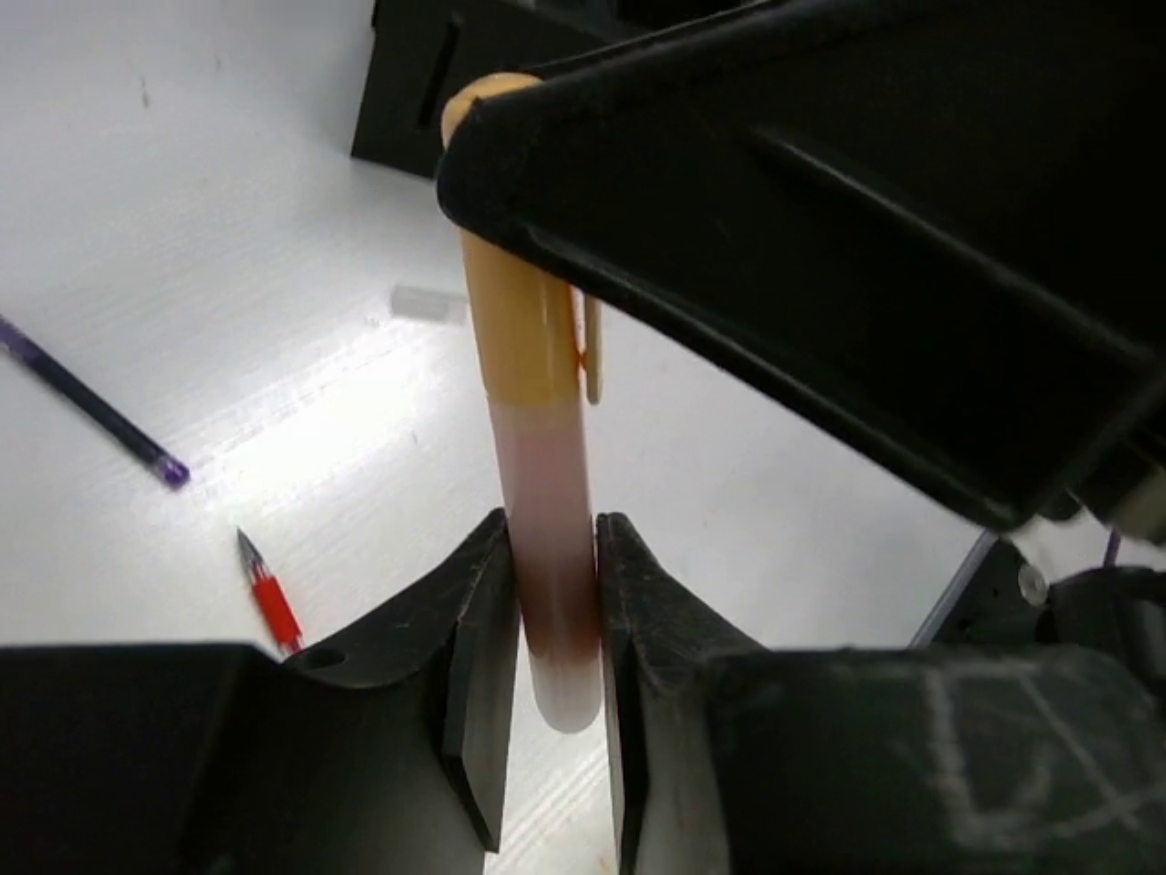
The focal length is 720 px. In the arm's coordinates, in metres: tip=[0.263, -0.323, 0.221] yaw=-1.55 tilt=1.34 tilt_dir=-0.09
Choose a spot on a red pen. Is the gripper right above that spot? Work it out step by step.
Red pen: pixel (265, 587)
Where the gripper would land: (560, 525)
Gap right in the picture ≈ -0.055 m
Gap up in the picture ≈ 0.023 m, ignoring height (the point only appears below the landing spot because of the viewpoint)
Picture right, in the arm's axes = (cos(yaw), sin(yaw)) = (cos(-1.55), sin(-1.55)) = (0.021, -1.000)
Picture up, in the arm's axes = (-sin(yaw), cos(yaw)) = (1.000, 0.021)
Move = gap right × picture right + gap up × picture up = -0.055 × (0.021, -1.000) + 0.023 × (1.000, 0.021) = (0.022, 0.055) m
Target = tip + move = (0.263, -0.323) + (0.022, 0.055) = (0.285, -0.268) m
Distance to move = √(0.022² + 0.055²) = 0.059 m
Lined up (within 0.02 m)? 0.059 ≥ 0.02, so no
